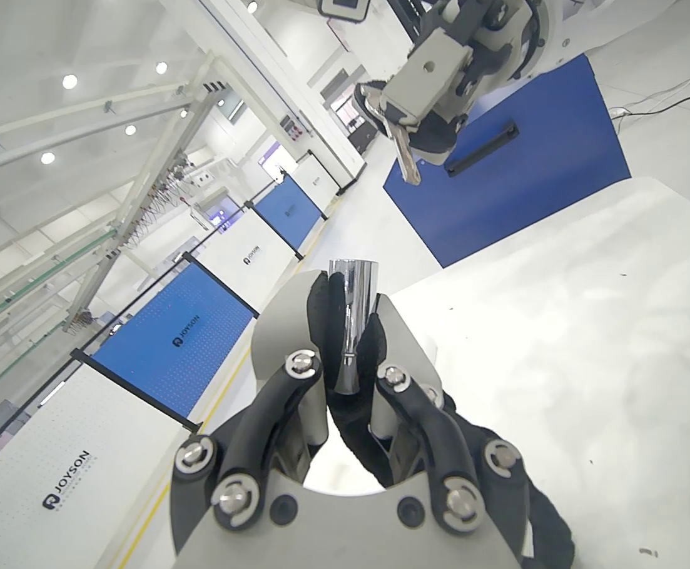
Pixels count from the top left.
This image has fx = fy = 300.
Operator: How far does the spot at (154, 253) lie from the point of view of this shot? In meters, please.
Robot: 6.260 m.
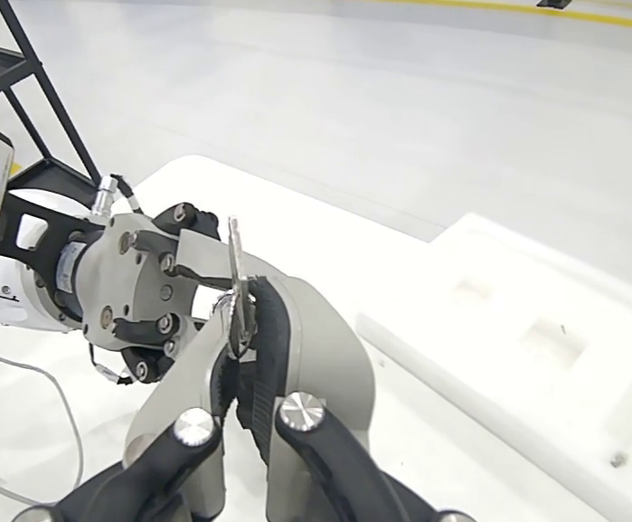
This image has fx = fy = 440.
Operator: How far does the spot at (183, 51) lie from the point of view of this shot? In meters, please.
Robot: 3.004 m.
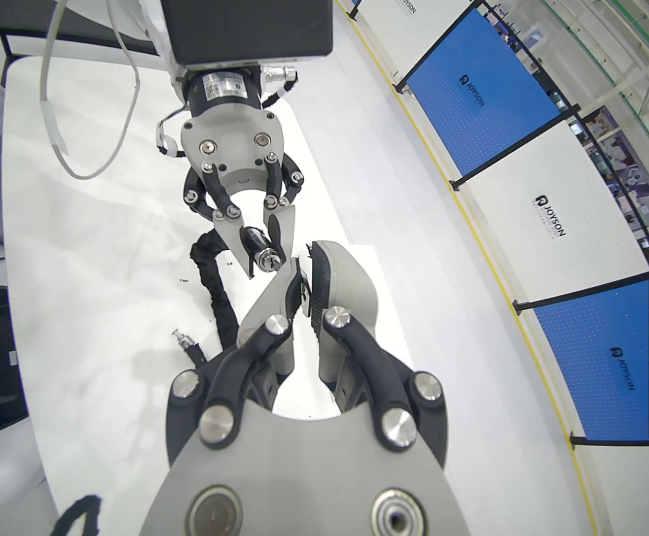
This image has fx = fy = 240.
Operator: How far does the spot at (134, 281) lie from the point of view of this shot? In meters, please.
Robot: 0.358 m.
